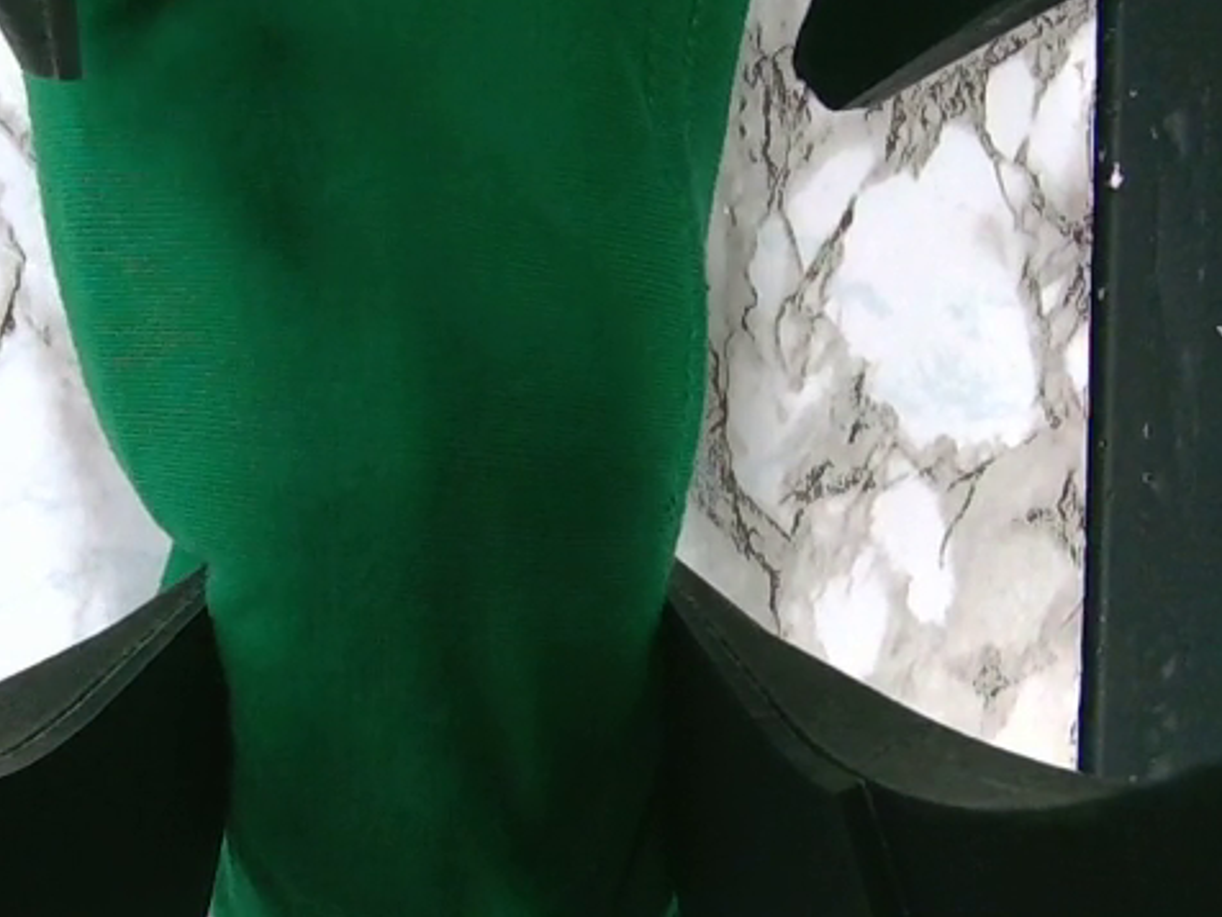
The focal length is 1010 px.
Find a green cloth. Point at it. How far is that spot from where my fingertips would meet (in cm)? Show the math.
Where the fingertips would meet: pixel (446, 578), depth ≈ 14.9 cm
Green cloth: pixel (376, 157), depth ≈ 10.2 cm
Forward = object depth - fingertip depth = 10.2 - 14.9 = -4.7 cm
Right of the fingertips ≈ -0.5 cm
Down from the fingertips ≈ -4.9 cm
Total distance = √(forward² + right² + down²) = √((-4.7)² + (-0.5)² + (-4.9)²) = 6.8 cm
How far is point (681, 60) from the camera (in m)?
0.114
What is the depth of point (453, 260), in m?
0.104
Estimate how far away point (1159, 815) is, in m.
0.039
